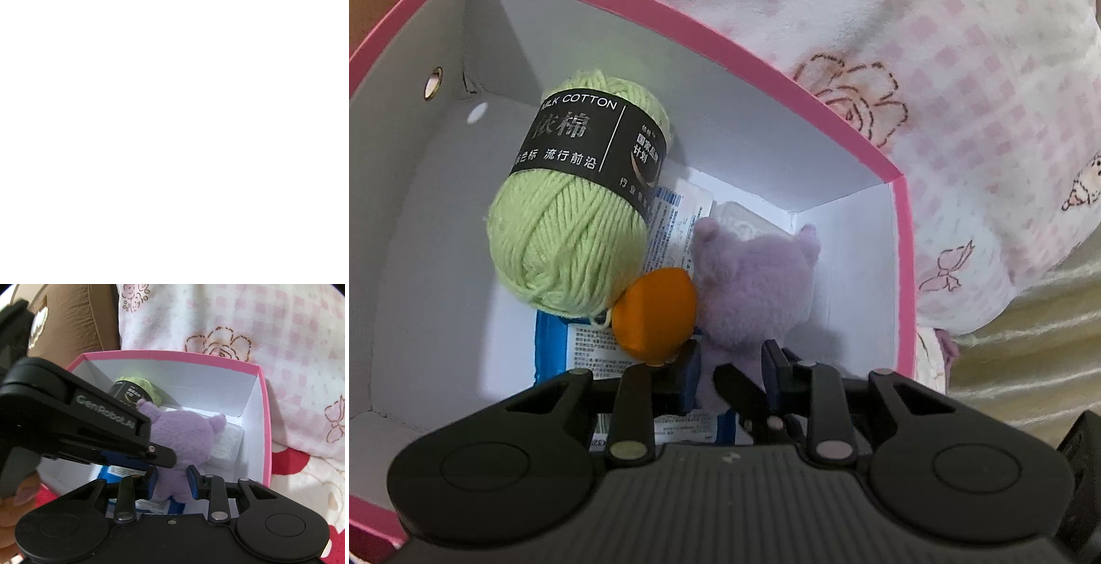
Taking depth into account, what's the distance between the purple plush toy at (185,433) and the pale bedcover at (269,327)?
176 mm

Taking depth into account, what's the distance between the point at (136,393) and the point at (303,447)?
271 mm

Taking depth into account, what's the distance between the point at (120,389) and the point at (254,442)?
178 mm

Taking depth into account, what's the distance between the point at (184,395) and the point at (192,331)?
101 mm

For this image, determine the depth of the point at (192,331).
185 mm

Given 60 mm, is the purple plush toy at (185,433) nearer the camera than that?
no

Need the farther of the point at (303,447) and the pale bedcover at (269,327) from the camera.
the point at (303,447)

